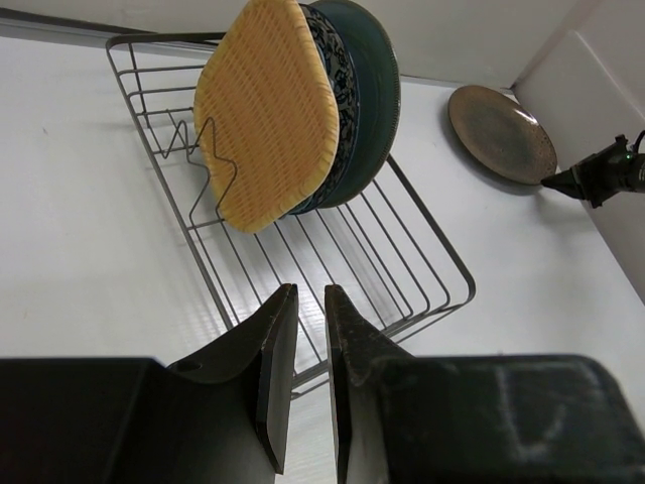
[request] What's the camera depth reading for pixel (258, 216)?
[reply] About 0.402 m
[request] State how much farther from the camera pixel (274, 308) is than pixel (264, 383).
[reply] About 0.034 m
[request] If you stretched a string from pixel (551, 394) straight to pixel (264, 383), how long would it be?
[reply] About 0.060 m
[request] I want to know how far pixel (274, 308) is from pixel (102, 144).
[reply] About 0.452 m
